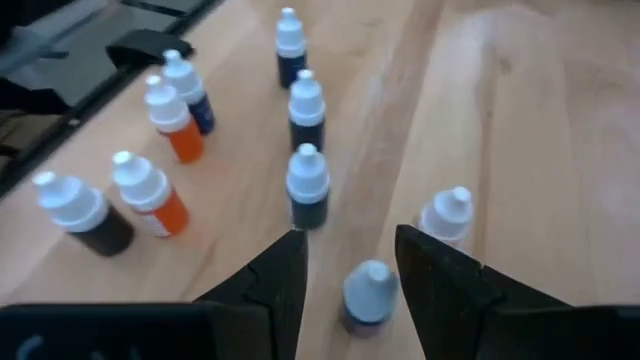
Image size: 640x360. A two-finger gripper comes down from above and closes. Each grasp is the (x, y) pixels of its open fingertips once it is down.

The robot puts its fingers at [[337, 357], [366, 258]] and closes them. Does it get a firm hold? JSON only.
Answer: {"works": true}

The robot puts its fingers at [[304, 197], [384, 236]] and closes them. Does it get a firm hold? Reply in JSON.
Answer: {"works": false, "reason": "misses"}

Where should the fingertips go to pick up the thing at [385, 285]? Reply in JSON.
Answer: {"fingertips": [[317, 281], [413, 334]]}

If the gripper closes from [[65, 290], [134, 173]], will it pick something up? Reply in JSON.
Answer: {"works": false, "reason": "blocked"}

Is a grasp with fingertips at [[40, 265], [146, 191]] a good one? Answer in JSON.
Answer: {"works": false, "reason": "blocked"}

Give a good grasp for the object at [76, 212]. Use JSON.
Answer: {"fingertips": [[64, 269], [109, 184]]}

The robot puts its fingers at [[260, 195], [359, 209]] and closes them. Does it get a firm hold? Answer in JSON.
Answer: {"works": true}

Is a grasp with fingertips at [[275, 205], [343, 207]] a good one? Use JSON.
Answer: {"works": true}

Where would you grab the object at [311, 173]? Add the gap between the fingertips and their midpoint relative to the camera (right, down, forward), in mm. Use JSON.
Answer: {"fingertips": [[267, 203], [351, 200]], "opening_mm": 39, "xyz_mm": [-5, 9, 148]}

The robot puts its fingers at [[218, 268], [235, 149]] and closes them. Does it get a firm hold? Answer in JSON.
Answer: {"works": false, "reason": "misses"}

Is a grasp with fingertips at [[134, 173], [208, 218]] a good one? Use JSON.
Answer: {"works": true}

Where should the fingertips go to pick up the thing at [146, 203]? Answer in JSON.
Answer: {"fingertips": [[140, 271], [174, 150]]}

